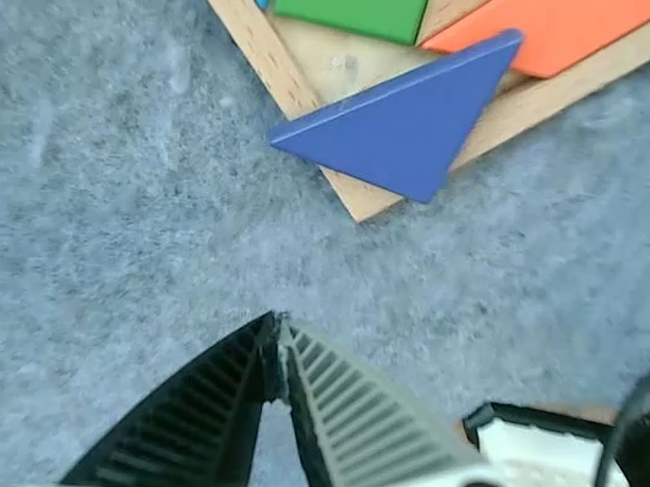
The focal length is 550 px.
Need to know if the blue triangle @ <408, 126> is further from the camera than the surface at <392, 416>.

yes

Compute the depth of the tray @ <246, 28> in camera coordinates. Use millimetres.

134

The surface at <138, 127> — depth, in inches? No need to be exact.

6

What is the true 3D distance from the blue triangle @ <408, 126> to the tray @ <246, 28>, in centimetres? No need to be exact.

5

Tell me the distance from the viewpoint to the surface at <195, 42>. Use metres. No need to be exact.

0.14

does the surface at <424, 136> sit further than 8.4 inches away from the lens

no

